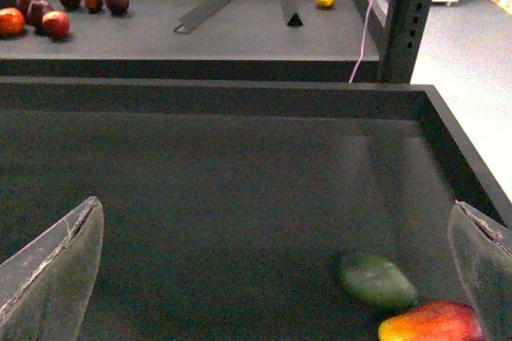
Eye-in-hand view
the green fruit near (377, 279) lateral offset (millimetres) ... right 150
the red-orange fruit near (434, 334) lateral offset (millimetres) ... right 191
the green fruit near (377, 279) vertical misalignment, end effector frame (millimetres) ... down 334
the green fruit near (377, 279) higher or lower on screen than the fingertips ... lower
